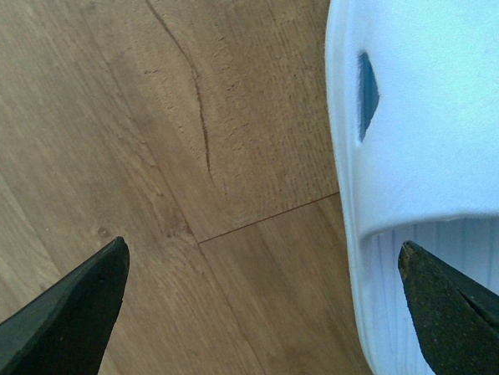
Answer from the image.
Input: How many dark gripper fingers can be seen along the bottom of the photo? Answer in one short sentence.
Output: Two dark gripper fingers can be seen.
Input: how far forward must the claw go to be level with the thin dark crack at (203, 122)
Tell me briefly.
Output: Approximately 7.5 cm.
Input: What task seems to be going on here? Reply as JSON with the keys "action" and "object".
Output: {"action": "approaching or reaching toward", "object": "pale plastic item on the right"}
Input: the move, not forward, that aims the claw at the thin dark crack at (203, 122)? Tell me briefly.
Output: About 2.2 cm left and 1.2 cm up.
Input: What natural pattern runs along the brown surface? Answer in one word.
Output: Woodgrain
